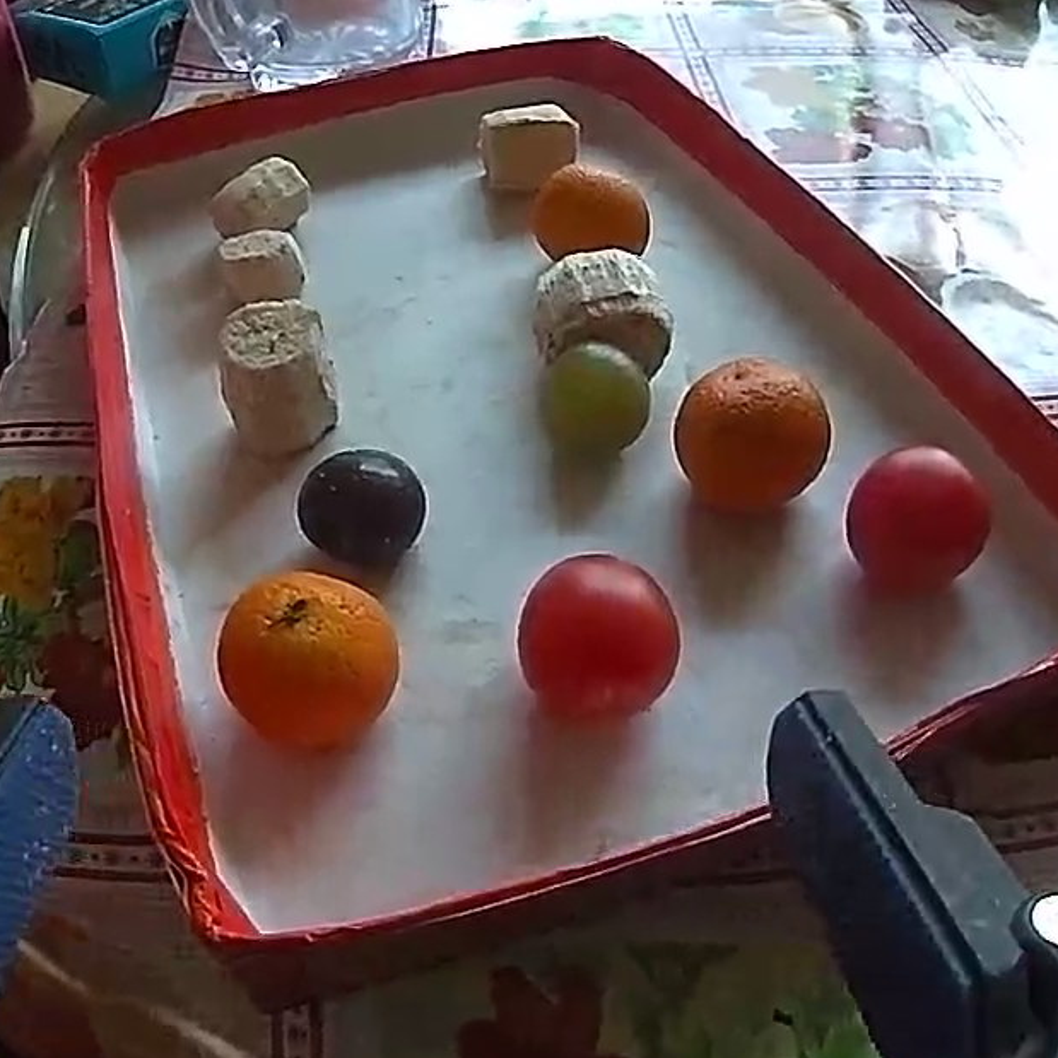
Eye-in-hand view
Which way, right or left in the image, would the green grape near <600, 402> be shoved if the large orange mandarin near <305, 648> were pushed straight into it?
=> right
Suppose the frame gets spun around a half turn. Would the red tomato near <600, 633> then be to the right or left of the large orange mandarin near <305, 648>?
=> left
